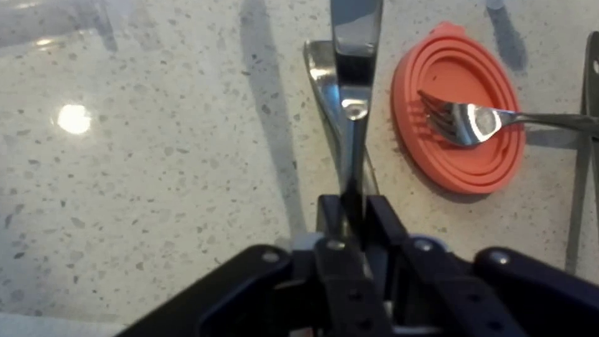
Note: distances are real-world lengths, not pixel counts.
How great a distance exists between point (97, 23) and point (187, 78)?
0.039m

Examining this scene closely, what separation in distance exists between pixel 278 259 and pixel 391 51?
0.167m

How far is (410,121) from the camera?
23.1 centimetres

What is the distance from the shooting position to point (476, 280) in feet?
0.354

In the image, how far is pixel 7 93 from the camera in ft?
0.497

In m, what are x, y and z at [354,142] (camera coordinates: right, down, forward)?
(0.020, -0.009, 0.165)

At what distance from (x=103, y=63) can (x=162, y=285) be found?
8.7 cm

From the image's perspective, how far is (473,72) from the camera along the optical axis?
27.4 cm

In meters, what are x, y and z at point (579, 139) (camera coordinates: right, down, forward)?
(0.191, -0.019, 0.327)

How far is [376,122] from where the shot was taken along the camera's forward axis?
23.5cm

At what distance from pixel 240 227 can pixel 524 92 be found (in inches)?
8.62

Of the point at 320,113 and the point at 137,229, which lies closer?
the point at 137,229

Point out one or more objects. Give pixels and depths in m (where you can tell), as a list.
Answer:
- pink lid (461, 161): 0.250 m
- silver bread knife (356, 25)
- fork (545, 120): 0.276 m

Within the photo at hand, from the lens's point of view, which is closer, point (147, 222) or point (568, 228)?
point (147, 222)

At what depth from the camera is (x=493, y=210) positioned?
266 mm

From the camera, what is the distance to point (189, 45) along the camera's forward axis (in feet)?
0.626

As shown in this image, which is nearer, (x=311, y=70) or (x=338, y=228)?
(x=338, y=228)

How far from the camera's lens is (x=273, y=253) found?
0.398 ft
